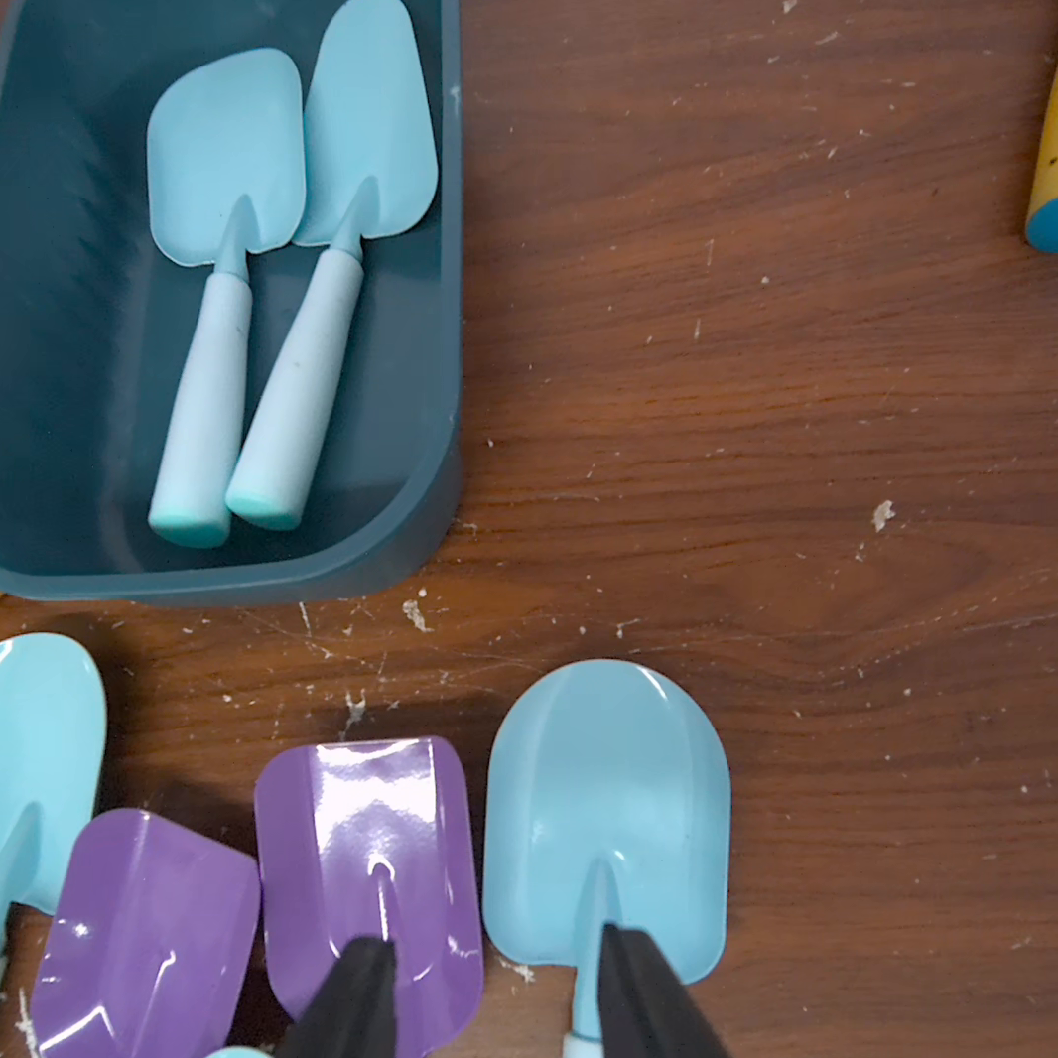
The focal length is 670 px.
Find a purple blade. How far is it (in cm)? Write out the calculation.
Position in the image: (366, 853)
Edges: (265, 939), (480, 922)
Apparent size = √((480 − 265)² + (939 − 922)²) = 216 px
Actual size ≈ 6.8 cm
Distance from the camera = focal length × actual size ÷ apparent size = 670 × 6.8 ÷ 216 = 21.1 cm
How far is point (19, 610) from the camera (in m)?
0.268
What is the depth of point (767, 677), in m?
0.221
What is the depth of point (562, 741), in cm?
21.2
